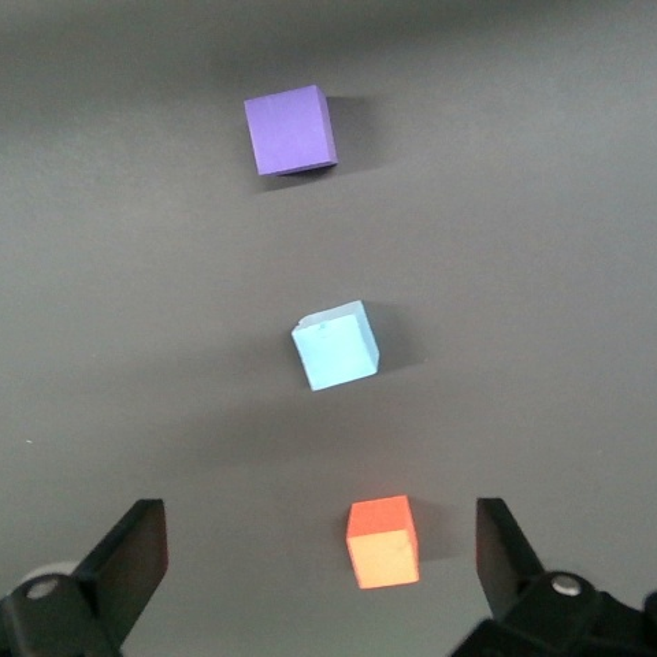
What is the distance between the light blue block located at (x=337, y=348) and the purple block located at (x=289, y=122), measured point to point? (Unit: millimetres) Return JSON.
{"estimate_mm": 193}
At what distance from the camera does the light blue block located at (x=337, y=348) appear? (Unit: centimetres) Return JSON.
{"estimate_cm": 46.9}
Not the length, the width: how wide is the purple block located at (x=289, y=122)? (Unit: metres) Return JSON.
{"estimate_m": 0.064}
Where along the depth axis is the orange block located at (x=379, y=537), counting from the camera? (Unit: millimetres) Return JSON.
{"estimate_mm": 519}
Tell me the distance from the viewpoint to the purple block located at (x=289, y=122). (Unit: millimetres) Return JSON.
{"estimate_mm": 427}
